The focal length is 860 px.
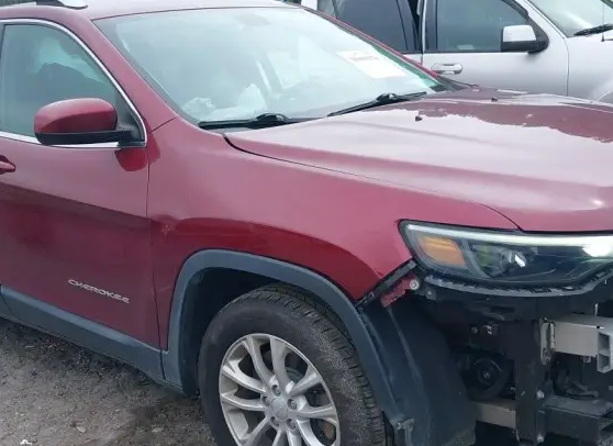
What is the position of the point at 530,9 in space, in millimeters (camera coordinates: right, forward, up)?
(1696, 6567, 1622)

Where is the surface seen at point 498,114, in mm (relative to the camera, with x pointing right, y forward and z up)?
(722, 3257, 408)

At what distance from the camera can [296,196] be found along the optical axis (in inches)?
107

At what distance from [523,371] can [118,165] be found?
166cm

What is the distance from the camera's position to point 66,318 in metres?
3.65

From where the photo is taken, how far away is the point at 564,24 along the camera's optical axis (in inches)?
256

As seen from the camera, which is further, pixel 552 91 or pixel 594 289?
pixel 552 91

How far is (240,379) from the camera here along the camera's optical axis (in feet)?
9.78

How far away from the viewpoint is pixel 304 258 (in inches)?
104

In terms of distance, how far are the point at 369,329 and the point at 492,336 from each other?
405 millimetres

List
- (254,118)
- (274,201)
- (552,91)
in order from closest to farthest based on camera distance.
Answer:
(274,201) < (254,118) < (552,91)

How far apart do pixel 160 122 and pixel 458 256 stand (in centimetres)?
131

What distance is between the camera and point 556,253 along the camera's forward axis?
2339 millimetres

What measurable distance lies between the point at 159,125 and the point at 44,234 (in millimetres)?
826

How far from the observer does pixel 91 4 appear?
12.3 feet

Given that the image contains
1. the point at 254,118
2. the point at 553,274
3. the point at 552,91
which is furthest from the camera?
the point at 552,91

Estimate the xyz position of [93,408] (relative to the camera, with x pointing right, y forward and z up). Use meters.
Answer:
(-0.99, 3.99, -0.86)

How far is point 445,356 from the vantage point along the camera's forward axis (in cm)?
269

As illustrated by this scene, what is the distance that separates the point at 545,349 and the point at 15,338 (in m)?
3.40

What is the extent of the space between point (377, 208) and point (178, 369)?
1.13 m

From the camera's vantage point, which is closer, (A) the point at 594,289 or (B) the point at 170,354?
(A) the point at 594,289

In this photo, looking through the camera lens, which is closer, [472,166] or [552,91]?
[472,166]

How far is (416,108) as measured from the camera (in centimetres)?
341
